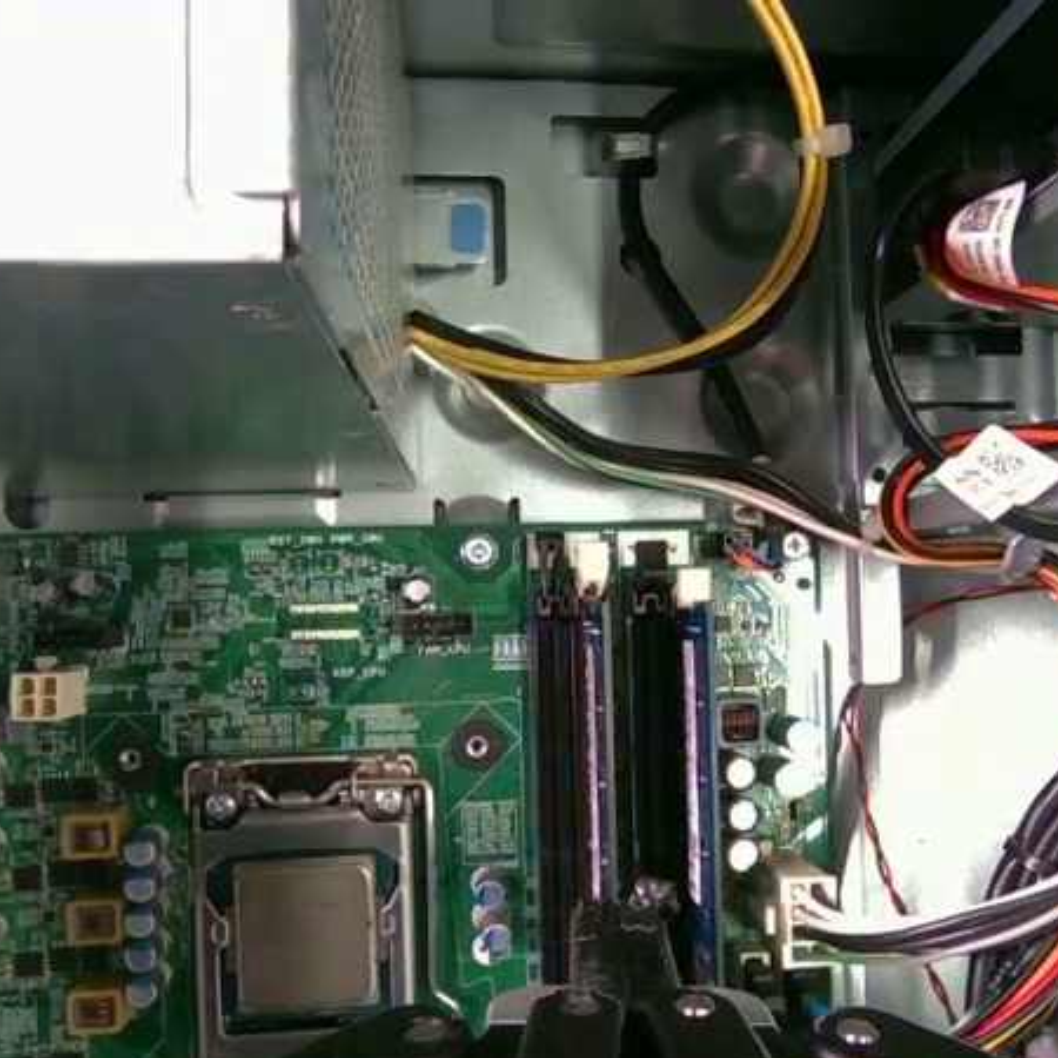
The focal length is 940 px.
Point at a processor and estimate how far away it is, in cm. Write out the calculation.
Pixel: (302, 934)
Edge pixels: (302, 858), (307, 1016)
Apparent size = √((307 - 302)² + (1016 - 858)²) = 158 px
Real size ≈ 3.4 cm
Depth = focal length × real size / apparent size = 940 × 3.4 / 158 = 20.2 cm
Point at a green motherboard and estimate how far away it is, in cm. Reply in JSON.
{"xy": [168, 638], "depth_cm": 20.3}
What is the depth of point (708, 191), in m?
0.227
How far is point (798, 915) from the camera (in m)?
0.190
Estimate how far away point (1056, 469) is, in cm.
13.7
